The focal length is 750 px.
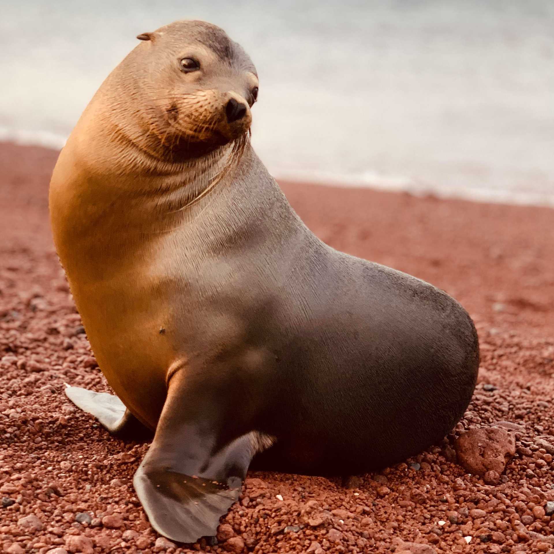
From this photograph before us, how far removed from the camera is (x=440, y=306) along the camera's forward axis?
3.31 metres

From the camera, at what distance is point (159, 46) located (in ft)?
9.33

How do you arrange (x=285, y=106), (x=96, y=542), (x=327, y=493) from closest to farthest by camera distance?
(x=96, y=542) < (x=327, y=493) < (x=285, y=106)

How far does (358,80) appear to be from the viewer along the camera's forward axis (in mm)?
23391

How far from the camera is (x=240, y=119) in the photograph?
8.71 ft

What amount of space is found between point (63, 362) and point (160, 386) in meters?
1.58

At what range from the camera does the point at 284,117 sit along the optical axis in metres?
18.4

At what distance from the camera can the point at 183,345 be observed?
2.78 meters

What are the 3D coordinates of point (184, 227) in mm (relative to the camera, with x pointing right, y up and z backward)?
(-353, 188, -2854)

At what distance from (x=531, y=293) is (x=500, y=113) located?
13.4 meters

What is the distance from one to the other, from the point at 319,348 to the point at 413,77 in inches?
901

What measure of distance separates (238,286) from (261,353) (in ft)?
0.89

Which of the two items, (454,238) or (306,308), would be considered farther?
(454,238)

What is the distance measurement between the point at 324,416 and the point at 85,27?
92.4ft

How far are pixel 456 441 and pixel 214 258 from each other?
148 cm

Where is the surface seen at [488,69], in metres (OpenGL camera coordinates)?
(7.27, 7.14, -25.78)

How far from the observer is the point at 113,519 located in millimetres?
2654

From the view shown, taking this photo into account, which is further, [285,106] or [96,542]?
[285,106]

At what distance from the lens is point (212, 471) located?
9.24 ft

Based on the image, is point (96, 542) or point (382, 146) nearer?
point (96, 542)

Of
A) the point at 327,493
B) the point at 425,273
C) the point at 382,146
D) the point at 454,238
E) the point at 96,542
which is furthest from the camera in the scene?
the point at 382,146

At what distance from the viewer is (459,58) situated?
89.4 ft

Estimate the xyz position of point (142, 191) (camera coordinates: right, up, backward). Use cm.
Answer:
(-51, 32, -282)
